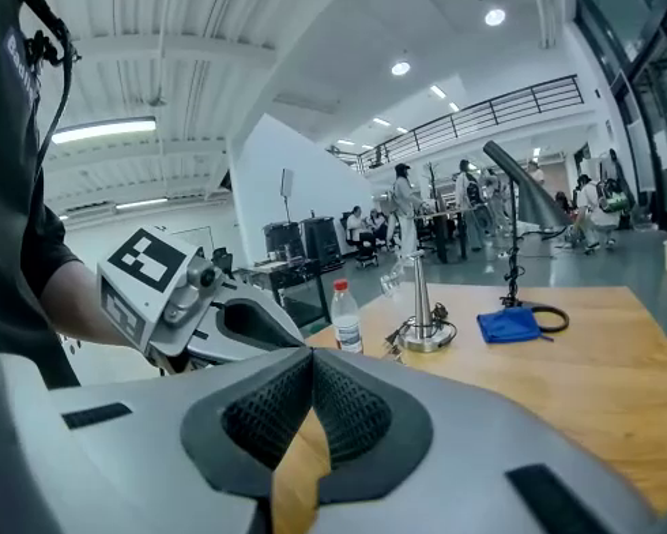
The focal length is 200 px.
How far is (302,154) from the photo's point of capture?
3734mm

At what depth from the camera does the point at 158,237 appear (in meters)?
0.150

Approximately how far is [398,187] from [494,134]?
11.862 feet

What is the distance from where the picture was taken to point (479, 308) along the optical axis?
24.63 inches

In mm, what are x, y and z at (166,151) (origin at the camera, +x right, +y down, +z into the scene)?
(-2454, -1682, 2228)

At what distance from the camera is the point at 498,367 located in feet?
1.209

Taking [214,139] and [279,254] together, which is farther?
[214,139]

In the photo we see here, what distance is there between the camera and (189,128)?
6.981 feet

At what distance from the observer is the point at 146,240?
13.9cm

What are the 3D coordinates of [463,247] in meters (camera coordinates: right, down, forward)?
(2.081, -0.293, 3.010)

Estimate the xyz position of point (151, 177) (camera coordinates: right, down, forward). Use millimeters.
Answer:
(-3731, -1801, 3112)

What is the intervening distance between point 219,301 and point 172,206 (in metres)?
5.015

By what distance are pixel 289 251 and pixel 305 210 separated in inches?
68.56

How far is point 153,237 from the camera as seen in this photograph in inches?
5.75

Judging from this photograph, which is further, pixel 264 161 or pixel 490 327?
pixel 264 161

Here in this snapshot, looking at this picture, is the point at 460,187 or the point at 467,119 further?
the point at 467,119

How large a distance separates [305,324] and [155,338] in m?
1.807

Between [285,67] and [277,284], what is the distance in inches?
77.21

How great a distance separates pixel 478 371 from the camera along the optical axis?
38.2cm

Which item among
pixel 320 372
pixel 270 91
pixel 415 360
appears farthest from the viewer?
pixel 270 91

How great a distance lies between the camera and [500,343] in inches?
17.19

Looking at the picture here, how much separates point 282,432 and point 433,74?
5511 millimetres

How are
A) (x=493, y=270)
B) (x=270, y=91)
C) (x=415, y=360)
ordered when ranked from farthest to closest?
(x=493, y=270) → (x=270, y=91) → (x=415, y=360)
